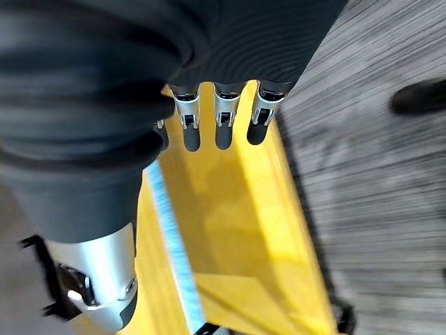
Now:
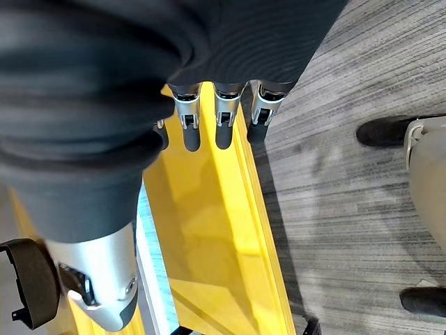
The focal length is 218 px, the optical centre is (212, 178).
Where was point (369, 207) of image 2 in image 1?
[407, 181]
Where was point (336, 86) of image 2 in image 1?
[364, 53]
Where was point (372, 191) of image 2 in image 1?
[410, 163]
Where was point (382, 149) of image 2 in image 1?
[421, 115]
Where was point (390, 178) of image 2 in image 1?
[431, 146]
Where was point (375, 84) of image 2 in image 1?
[409, 46]
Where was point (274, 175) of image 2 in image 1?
[298, 158]
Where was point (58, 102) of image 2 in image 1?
on the gripper
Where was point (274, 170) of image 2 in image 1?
[298, 152]
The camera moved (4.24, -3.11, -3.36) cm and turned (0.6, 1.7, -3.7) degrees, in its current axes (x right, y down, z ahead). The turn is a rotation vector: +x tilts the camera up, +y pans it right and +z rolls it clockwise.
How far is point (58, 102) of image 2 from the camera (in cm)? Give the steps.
Match in image 1: it moves with the camera, so can't triangulate
Estimated depth ≈ 4.4 cm
